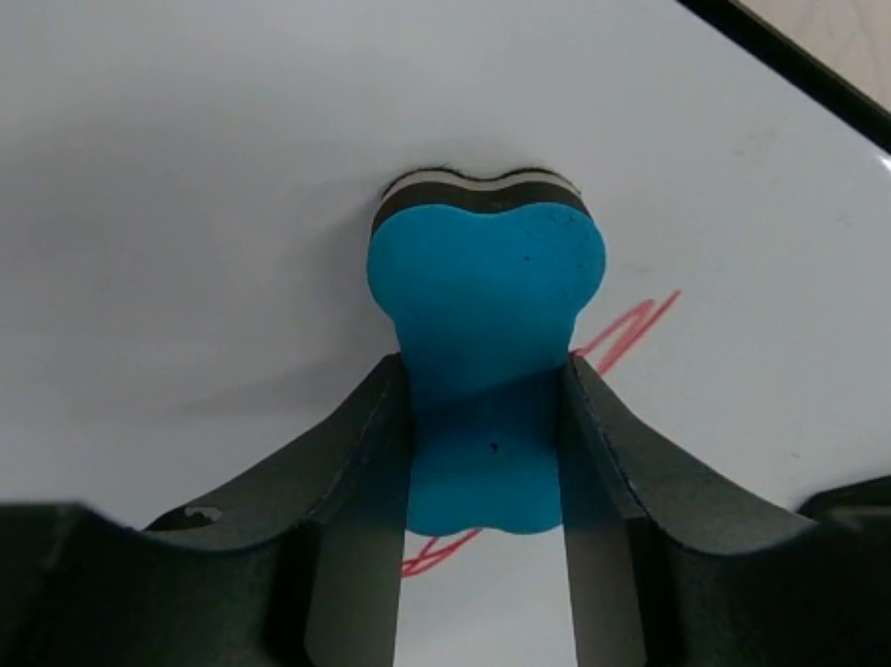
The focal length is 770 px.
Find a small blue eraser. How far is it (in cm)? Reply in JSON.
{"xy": [487, 319], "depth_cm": 13.0}
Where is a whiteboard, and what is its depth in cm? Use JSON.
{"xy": [162, 98], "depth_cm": 13.2}
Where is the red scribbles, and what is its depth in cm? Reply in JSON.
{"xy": [631, 327], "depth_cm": 15.4}
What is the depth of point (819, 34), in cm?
32.1
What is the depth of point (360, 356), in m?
0.156
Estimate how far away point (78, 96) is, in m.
0.132
